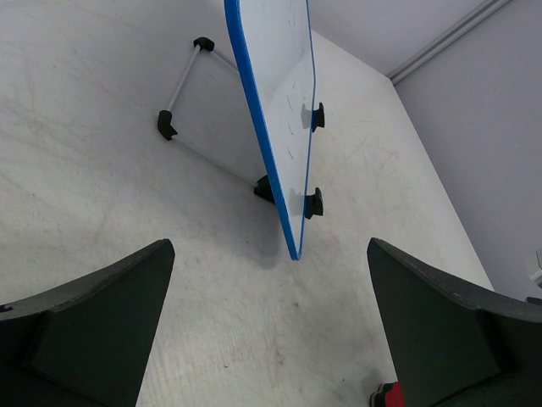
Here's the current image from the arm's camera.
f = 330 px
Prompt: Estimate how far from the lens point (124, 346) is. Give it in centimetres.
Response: about 10.2 centimeters

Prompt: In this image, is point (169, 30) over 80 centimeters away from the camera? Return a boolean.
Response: false

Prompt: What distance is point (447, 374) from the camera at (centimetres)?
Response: about 8.3 centimeters

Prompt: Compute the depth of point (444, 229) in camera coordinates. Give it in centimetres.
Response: about 64.4 centimeters

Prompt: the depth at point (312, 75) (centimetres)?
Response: about 44.7 centimeters

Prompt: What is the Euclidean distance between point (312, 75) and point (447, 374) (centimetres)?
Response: about 42.6 centimeters

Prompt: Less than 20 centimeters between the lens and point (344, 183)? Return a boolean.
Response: false

